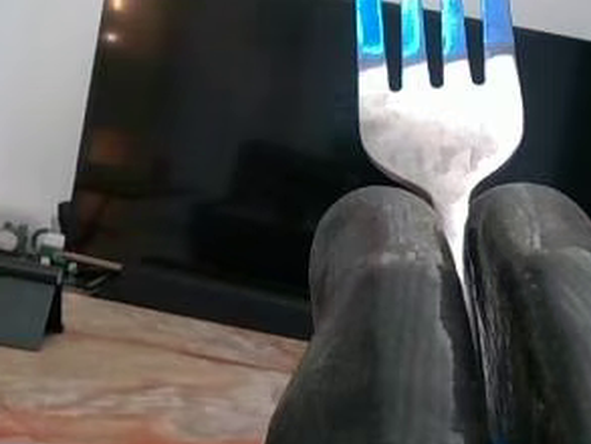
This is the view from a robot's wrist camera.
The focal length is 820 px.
1. Tell me the distance from the camera to the spot at pixel (234, 380). I need it in inches. Just the number.
37.8
2. Is the spot at pixel (420, 120) or is the spot at pixel (142, 360) the farther one from the camera?
spot at pixel (142, 360)
3. Tell me how far into the scene the spot at pixel (29, 384) sits, measured from the camera. I need it in inches. Just the number.
31.1
4. Please determine whether the spot at pixel (499, 148) is closer to the camera than the spot at pixel (164, 376). Reply YES or NO.
YES
